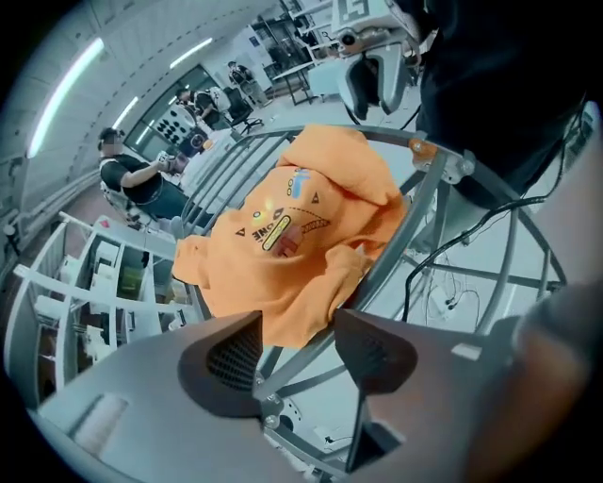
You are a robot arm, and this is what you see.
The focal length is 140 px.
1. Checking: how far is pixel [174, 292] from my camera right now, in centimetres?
~125.8 centimetres.
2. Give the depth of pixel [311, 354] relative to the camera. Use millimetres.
~131 millimetres.
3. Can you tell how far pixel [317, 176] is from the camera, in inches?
~7.5 inches.
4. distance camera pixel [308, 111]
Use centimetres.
~207.4 centimetres.
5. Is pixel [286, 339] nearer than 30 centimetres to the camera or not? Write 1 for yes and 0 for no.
1
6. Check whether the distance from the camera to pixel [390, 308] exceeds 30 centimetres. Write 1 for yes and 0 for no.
1
